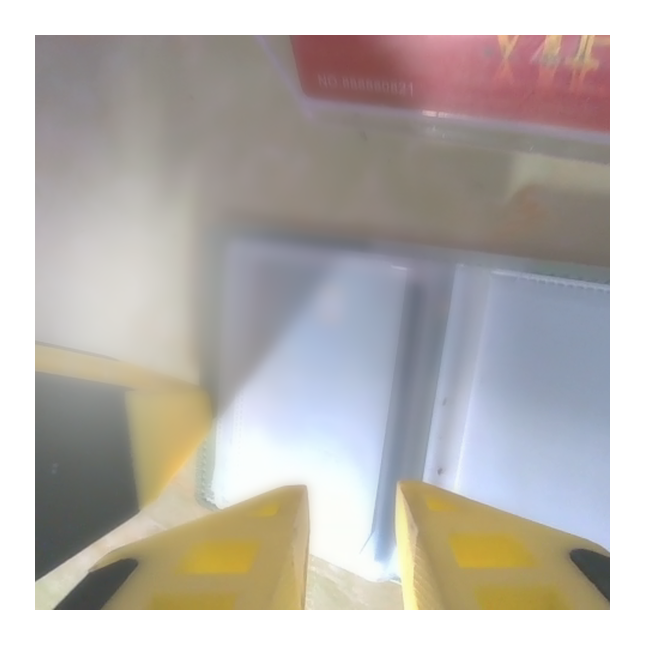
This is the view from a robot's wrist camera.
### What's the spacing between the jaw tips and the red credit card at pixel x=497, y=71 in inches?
Roughly 3.8 in.

